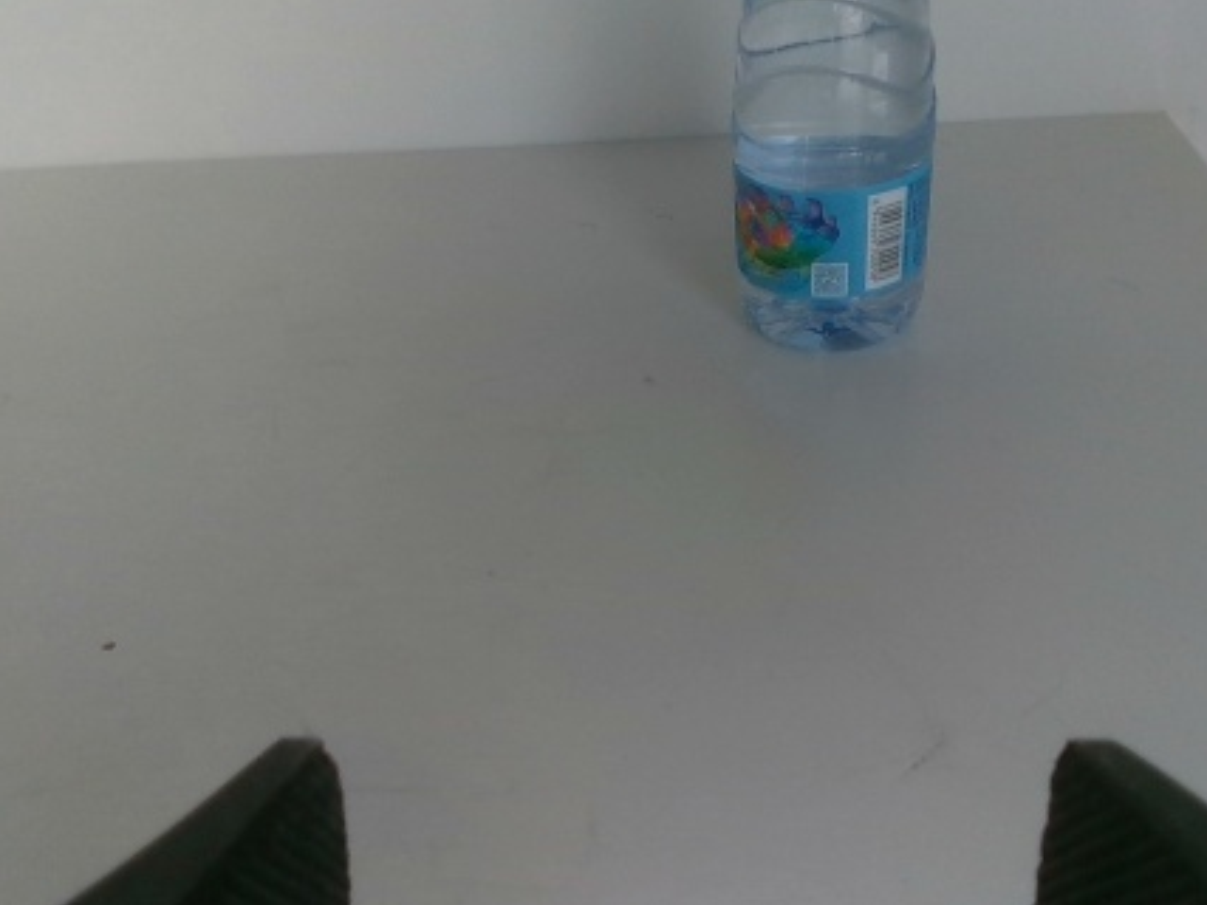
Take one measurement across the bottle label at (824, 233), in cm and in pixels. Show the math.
True size ≈ 6.4 cm
Opposite edges: (739, 235), (925, 232)
Size in pixels = sqrt((925 - 739)^2 + (235 - 232)^2) = 186 px
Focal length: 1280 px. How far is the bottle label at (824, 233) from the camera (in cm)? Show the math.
Depth = focal length * true size / size in pixels = 1280 * 6.4 / 186 = 44.0 cm
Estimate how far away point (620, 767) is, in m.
0.311
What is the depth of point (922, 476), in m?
0.396
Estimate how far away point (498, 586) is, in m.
0.366
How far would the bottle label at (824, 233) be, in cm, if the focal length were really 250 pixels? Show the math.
Depth = focal length * true size / size in pixels = 250 * 6.4 / 186 = 8.6 cm
